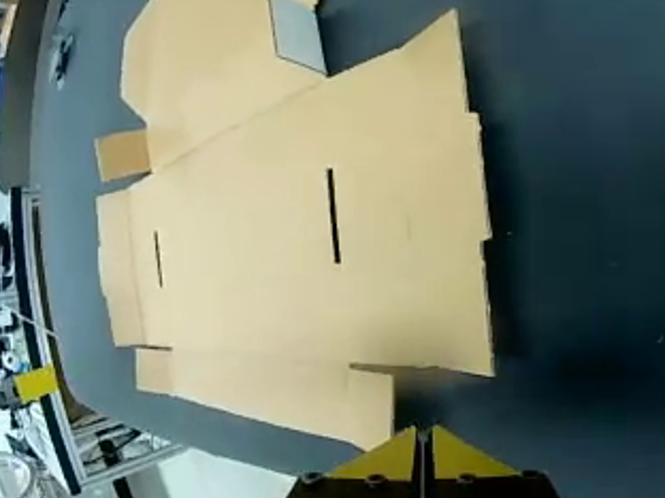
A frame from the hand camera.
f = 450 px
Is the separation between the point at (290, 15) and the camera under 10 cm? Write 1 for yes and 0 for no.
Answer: 0
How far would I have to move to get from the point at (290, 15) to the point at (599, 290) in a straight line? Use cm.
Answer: 18
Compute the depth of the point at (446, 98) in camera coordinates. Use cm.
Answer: 16
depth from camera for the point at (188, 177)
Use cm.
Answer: 30
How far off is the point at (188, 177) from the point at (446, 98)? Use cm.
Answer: 20
